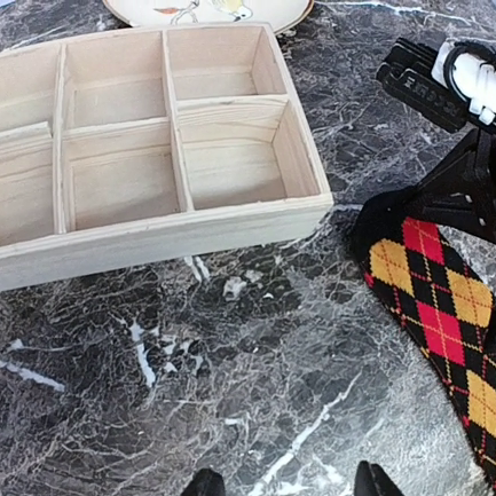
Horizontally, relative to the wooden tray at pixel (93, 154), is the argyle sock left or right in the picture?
Right
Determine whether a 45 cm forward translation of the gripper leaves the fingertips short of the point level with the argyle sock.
No
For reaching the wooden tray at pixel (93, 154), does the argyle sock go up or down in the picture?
Up
